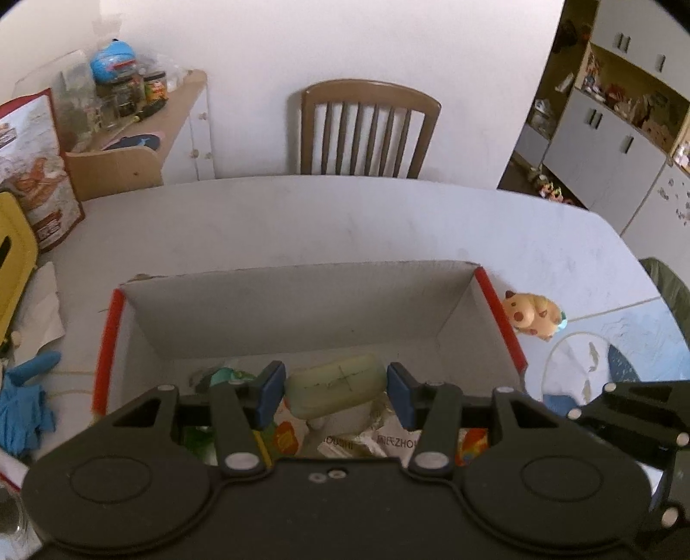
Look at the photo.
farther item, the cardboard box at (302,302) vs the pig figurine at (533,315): the pig figurine
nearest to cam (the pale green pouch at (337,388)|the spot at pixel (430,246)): the pale green pouch at (337,388)
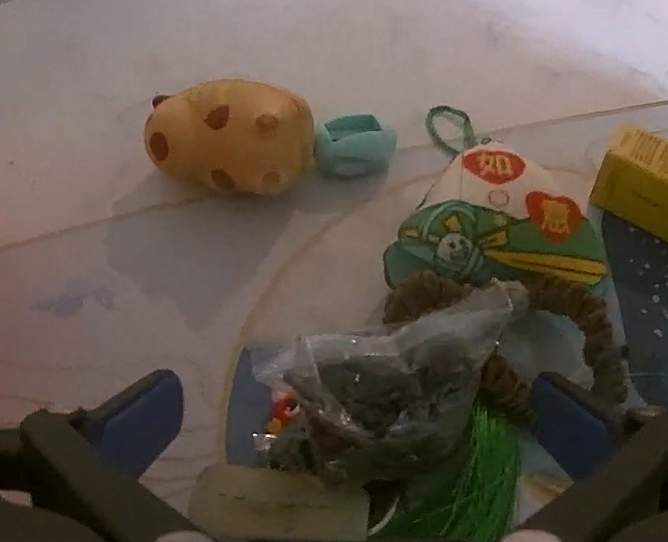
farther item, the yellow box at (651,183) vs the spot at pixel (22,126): the spot at pixel (22,126)
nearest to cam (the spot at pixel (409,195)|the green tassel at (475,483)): the green tassel at (475,483)
